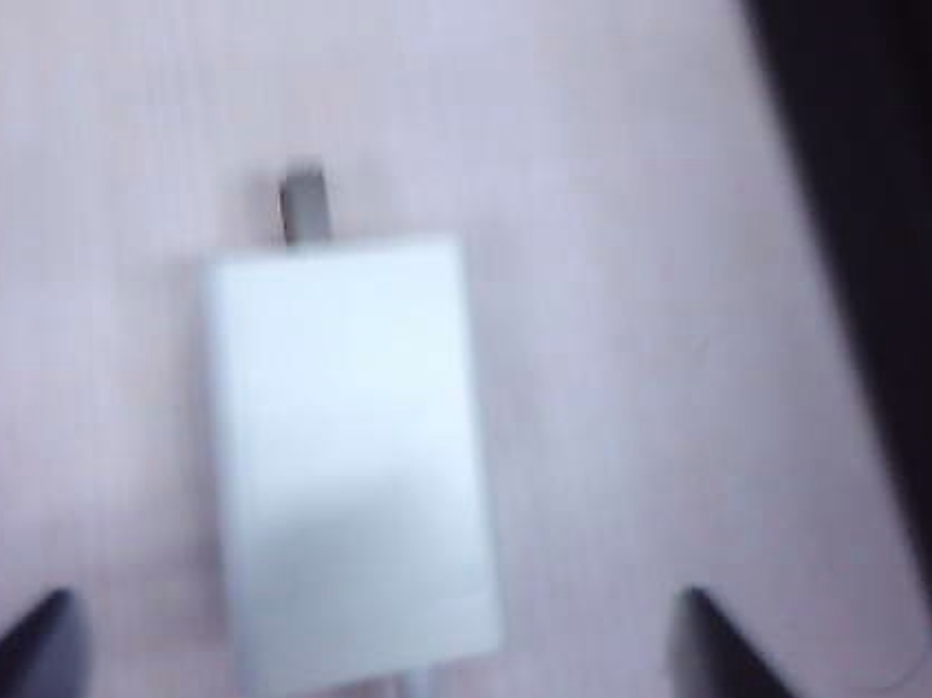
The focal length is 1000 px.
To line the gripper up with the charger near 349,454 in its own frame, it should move 1.2 centimeters to the left and 3.3 centimeters down.
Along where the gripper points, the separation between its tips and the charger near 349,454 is 5.1 centimeters.
